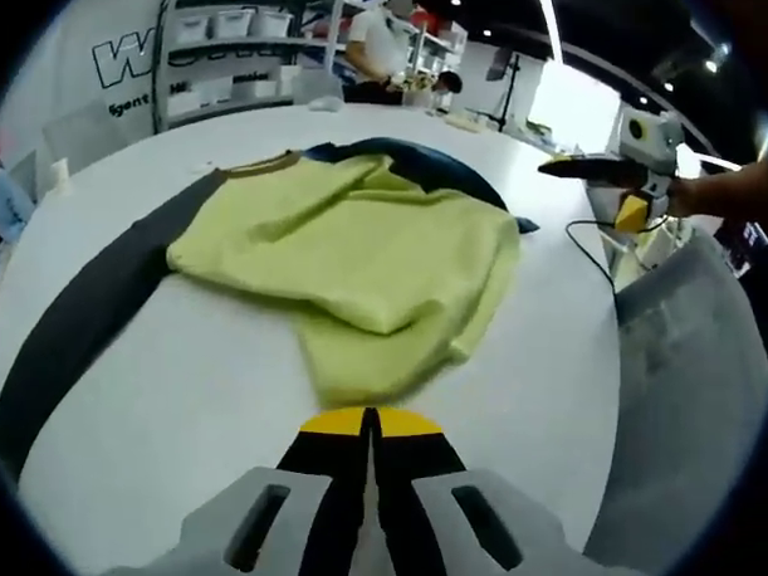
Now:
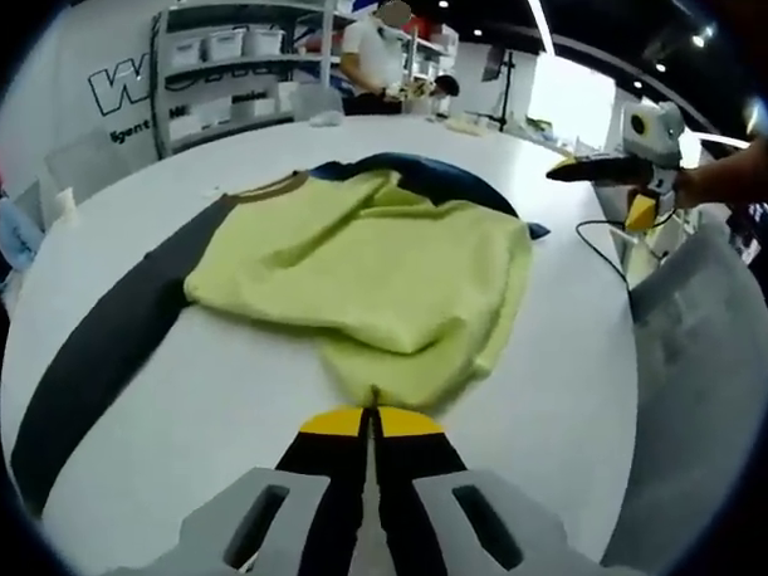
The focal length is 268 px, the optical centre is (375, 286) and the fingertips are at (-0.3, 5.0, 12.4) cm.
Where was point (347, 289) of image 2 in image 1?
[329, 266]
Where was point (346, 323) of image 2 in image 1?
[325, 298]
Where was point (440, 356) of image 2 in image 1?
[416, 338]
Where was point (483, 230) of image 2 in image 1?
[471, 221]
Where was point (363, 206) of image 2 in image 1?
[353, 188]
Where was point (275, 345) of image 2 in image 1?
[255, 315]
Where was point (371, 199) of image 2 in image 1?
[361, 181]
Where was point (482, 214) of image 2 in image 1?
[471, 205]
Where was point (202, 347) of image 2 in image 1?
[181, 314]
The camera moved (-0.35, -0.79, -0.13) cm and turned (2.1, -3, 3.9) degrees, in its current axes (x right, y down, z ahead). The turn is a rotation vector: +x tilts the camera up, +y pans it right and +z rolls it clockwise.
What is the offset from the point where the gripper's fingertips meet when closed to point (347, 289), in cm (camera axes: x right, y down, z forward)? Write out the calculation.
Same point in image 1: (329, 266)
Lens distortion: too large to triangulate
Depth by eye ≈ 19.5 cm
Right of the camera = (x − centre x) × depth / focal length = (347 − 375) × 19.5 / 268 = -2.0 cm
Down from the camera = (y − centre y) × depth / focal length = (289 − 286) × 19.5 / 268 = 0.2 cm
Offset = (right, down, depth) − fingertips = (-2.0, 0.2, 19.5) − (-0.3, 5.0, 12.4) = (-1.7, -4.8, 7.1) cm
Would closing now pinch that exact spot? no
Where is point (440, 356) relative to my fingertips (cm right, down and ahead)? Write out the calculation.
Same point in image 1: (416, 338)
Lens distortion: too large to triangulate
Depth by eye ≈ 14.8 cm
Right of the camera ≈ 3.7 cm
Down from the camera ≈ 4.1 cm
Offset = (right, down, depth) − fingertips = (3.7, 4.1, 14.8) − (-0.3, 5.0, 12.4) = (4.0, -0.9, 2.4) cm
Would closing now pinch that exact spot? no
